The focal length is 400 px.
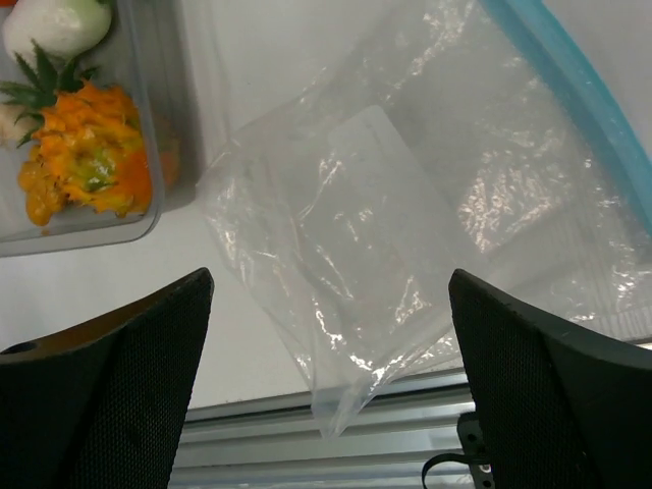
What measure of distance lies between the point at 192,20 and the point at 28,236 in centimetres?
27.3

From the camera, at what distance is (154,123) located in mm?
325

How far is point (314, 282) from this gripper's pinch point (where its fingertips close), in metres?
0.215

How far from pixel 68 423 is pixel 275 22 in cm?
34.6

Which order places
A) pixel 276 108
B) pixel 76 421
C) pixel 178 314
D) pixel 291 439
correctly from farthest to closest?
pixel 291 439 > pixel 276 108 > pixel 178 314 > pixel 76 421

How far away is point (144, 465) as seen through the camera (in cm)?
9.8

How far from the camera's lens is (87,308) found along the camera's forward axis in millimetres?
489

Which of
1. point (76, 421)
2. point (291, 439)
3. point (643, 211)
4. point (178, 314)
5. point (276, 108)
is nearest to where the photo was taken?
point (76, 421)

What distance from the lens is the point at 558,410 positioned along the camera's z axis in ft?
0.251

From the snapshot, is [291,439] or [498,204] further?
[291,439]

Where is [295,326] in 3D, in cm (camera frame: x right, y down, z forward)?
(-2.4, 8.6, 37.7)

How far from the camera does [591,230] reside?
10.56 inches

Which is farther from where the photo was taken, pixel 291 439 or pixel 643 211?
pixel 291 439

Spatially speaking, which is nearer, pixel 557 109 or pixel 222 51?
pixel 557 109

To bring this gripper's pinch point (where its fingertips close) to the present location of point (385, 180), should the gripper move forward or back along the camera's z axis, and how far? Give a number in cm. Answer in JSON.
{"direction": "forward", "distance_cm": 17.0}

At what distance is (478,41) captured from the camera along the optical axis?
0.279 m

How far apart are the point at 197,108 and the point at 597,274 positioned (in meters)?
0.363

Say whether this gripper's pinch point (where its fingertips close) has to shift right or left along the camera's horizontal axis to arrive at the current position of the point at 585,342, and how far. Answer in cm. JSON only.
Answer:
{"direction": "right", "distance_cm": 5.8}

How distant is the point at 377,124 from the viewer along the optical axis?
0.315m

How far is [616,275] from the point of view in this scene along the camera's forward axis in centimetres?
26.6

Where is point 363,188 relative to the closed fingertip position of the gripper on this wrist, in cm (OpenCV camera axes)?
(3.6, -5.6, 17.9)

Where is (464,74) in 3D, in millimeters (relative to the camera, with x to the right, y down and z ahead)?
(104, -116, 286)

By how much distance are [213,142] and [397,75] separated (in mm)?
181

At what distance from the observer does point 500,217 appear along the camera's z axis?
0.950ft

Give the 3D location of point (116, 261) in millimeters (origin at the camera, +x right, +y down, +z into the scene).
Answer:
(-235, 30, 456)

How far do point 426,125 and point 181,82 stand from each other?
241 mm

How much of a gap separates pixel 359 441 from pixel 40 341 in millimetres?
345
